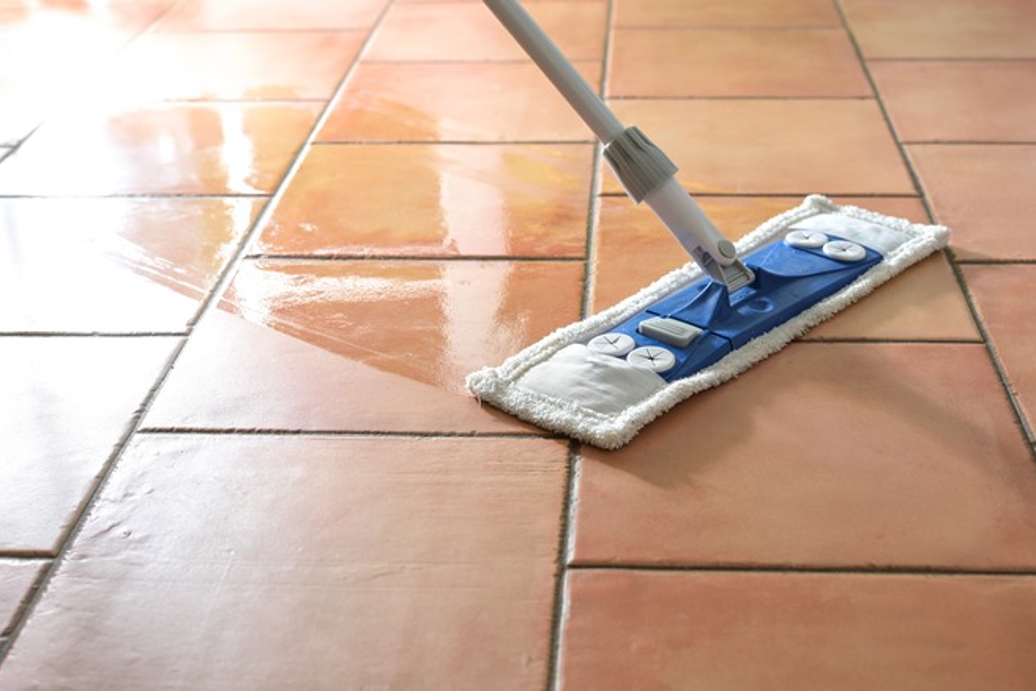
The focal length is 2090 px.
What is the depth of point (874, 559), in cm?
136.1
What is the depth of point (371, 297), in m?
1.686
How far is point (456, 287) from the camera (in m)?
1.698
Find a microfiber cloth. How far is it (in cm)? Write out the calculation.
Location: (645, 395)
Opposite edges: (513, 414), (943, 229)
Apparent span = √((943 - 513)² + (414 - 229)²) = 468 px
Real span ≈ 34.4 cm
Distance = focal length × real span / apparent span = 2090 × 34.4 / 468 = 153.6 cm
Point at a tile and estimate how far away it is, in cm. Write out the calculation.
Location: (828, 470)
Opposite edges: (577, 485), (1032, 461)
Apparent span = √((1032 - 577)² + (485 - 461)²) = 456 px
Real span ≈ 31.4 cm
Distance = focal length × real span / apparent span = 2090 × 31.4 / 456 = 143.9 cm
